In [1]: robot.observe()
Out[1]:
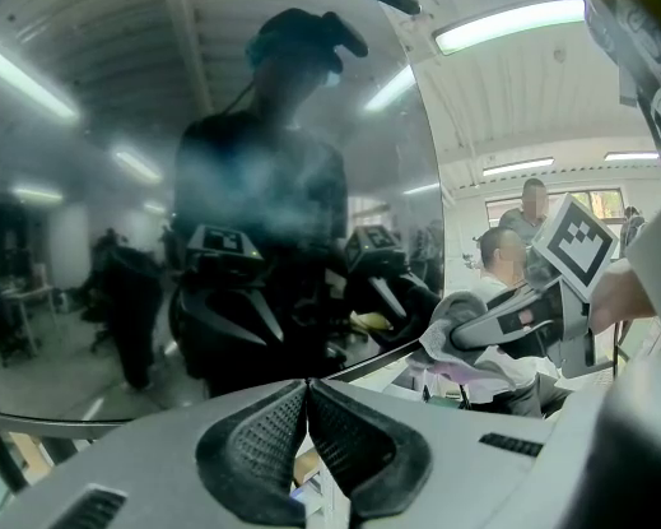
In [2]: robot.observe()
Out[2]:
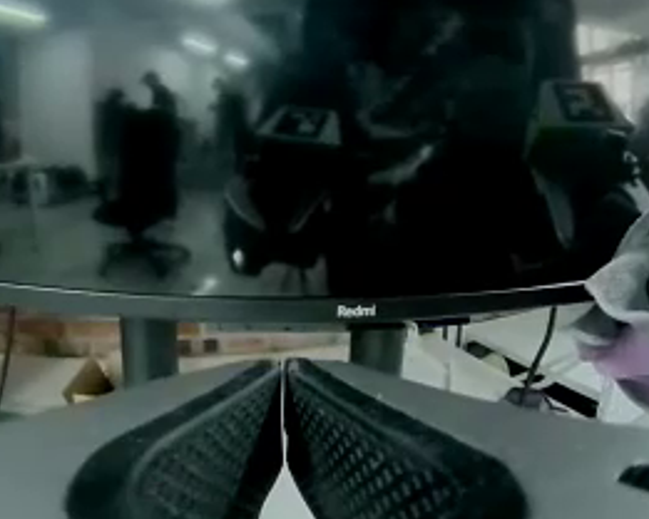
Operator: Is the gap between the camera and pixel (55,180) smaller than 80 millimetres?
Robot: no
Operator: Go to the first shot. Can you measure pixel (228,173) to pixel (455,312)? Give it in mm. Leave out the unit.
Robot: 255
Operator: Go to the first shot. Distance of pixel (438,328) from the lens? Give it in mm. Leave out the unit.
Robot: 188
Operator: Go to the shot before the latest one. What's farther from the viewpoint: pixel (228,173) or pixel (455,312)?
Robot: pixel (455,312)
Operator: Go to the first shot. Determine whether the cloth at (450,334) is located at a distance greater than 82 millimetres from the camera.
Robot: yes
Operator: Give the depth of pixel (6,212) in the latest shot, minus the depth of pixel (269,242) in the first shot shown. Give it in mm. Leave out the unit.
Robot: 45
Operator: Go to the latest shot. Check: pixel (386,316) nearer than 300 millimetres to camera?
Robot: yes
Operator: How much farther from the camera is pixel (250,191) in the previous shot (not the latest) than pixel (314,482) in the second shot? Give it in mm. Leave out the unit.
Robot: 29
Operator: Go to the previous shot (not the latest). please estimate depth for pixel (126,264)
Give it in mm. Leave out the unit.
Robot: 82
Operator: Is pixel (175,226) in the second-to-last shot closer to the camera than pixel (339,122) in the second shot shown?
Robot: yes
